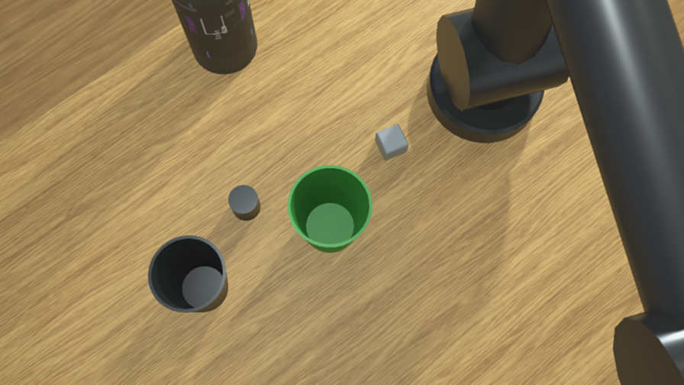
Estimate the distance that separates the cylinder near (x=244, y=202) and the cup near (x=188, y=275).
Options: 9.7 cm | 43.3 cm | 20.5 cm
9.7 cm

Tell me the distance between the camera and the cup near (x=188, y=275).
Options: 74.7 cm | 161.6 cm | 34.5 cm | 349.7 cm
74.7 cm

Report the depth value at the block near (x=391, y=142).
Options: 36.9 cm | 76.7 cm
76.7 cm

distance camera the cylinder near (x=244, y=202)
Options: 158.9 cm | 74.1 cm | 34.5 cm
74.1 cm

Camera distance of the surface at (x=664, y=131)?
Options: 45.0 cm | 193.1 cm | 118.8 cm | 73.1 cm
45.0 cm

